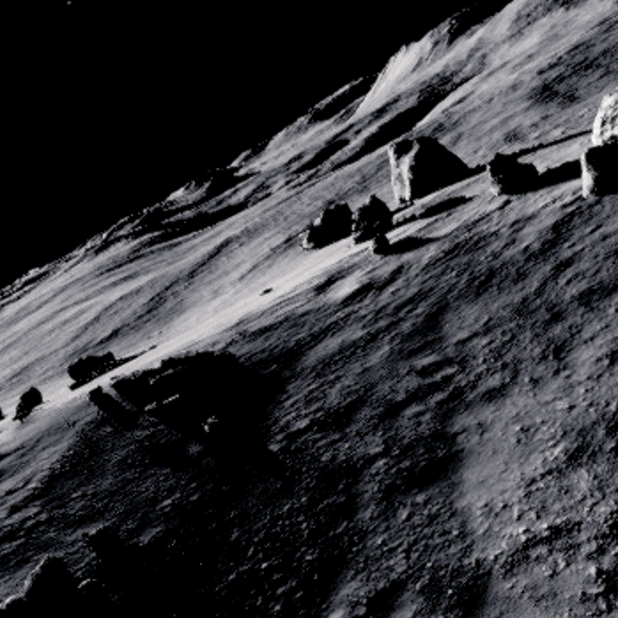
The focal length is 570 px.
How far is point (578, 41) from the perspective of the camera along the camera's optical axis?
265 ft

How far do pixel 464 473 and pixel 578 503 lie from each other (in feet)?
5.82

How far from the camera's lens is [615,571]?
654 centimetres

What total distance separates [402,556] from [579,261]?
28.2 ft

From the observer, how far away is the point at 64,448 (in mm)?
14603

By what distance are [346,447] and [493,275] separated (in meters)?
6.69

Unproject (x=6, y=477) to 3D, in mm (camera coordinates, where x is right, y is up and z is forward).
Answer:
(-8154, -4544, 14702)

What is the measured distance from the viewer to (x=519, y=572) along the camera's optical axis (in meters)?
7.03

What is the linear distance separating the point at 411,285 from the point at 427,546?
9.61m

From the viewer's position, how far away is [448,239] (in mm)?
18910

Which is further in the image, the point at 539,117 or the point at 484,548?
the point at 539,117

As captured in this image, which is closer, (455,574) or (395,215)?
(455,574)

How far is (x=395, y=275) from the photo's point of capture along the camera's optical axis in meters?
18.0

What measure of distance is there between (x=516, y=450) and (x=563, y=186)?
41.0ft

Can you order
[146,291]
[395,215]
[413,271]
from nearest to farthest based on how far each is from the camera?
1. [413,271]
2. [395,215]
3. [146,291]

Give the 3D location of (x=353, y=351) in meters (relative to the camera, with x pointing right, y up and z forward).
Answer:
(1.09, -1.09, 14.26)

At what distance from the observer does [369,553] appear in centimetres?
820

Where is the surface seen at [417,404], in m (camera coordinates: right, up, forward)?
(2.09, -1.88, 11.07)

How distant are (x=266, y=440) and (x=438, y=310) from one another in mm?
5515

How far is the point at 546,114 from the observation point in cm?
5296

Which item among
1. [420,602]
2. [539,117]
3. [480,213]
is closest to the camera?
[420,602]

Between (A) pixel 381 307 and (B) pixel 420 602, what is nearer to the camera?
(B) pixel 420 602

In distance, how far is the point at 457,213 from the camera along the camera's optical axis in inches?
878
